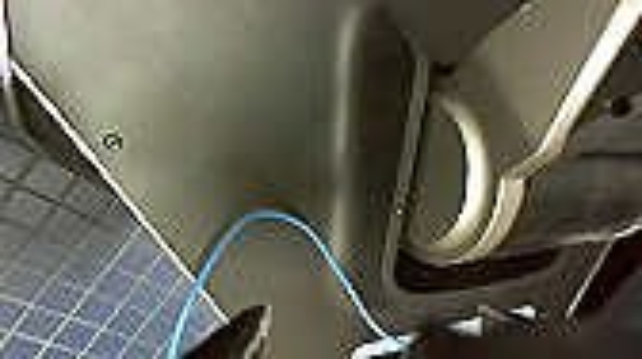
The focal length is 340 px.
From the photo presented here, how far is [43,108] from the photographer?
0.18m

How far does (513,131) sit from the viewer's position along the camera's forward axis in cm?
17.3

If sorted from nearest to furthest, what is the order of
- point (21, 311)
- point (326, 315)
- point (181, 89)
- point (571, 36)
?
point (571, 36), point (181, 89), point (326, 315), point (21, 311)

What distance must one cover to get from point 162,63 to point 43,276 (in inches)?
18.17

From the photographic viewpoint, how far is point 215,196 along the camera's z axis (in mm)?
216

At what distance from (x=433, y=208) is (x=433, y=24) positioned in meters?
0.16

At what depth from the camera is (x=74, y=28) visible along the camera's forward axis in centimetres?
17.3

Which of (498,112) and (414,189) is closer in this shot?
(498,112)

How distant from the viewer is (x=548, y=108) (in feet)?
0.52

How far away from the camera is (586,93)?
5.95 inches

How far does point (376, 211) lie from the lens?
23.8cm

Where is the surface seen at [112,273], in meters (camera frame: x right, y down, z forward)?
(-0.309, 0.127, 0.518)

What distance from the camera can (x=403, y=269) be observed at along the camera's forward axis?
0.918 feet

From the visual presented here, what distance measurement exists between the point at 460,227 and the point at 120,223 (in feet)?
1.57

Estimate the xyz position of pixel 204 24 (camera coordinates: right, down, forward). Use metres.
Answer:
(-0.064, -0.095, 0.196)

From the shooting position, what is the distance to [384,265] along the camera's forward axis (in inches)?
9.63

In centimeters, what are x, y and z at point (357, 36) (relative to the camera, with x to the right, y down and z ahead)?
(2.7, -10.0, 22.4)

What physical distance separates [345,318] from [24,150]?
17.60 inches

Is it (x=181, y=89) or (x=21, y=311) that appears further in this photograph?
(x=21, y=311)

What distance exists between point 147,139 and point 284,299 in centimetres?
14.4

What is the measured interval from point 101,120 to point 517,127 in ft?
0.72

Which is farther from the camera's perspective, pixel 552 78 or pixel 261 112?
pixel 261 112

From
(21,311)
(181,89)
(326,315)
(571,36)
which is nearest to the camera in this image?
(571,36)
